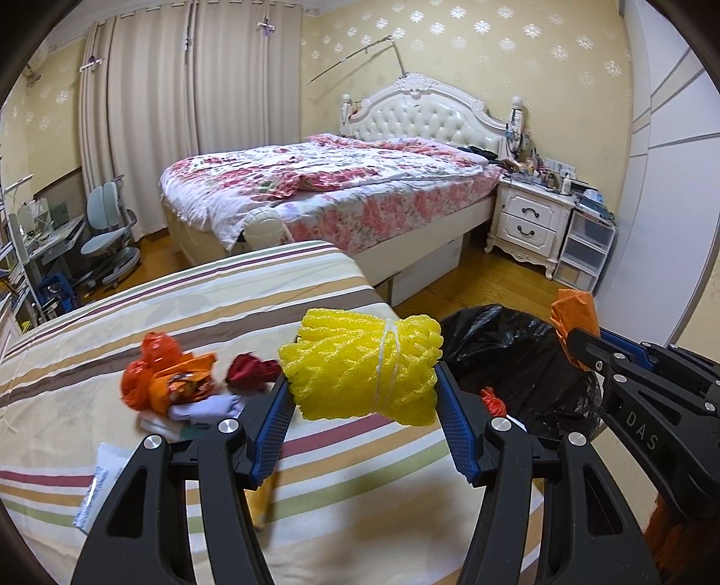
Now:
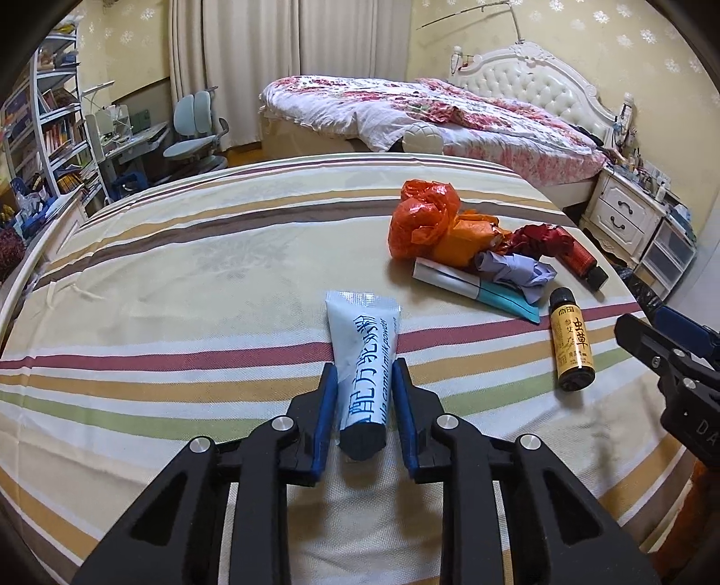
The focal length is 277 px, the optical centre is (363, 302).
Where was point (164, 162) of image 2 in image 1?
[84, 258]
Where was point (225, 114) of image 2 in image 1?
[133, 203]
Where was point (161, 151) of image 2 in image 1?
[78, 248]
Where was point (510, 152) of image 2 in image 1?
[375, 203]
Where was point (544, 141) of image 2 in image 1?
[421, 176]
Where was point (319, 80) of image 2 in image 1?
[210, 159]
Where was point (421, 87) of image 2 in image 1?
[311, 145]
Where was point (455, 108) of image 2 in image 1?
[302, 177]
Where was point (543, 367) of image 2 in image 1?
hidden
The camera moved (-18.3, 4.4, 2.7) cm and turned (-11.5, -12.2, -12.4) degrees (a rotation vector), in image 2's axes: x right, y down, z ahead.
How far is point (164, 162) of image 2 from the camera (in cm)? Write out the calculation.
Match in image 1: (84, 258)
Lens distortion: too large to triangulate
Depth by eye ≈ 177.9 cm
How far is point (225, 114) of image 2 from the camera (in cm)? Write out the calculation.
Match in image 1: (133, 203)
Lens distortion: too large to triangulate
Depth by eye ≈ 189.6 cm
